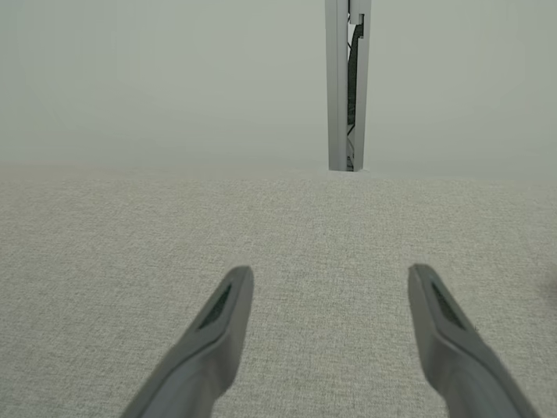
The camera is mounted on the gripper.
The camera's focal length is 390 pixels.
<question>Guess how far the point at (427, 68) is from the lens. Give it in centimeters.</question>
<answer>It's roughly 63.2 centimeters from the lens.</answer>
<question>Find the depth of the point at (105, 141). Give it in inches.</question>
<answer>32.6 inches from the camera.</answer>
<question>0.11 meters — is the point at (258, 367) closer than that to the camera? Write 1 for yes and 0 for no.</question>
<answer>0</answer>
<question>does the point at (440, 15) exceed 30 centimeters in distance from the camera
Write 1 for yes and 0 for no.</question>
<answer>1</answer>
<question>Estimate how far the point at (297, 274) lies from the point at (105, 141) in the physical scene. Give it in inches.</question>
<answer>I'd say 27.2 inches.</answer>
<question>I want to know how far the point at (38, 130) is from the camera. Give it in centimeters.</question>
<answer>Close to 85.0 centimeters.</answer>
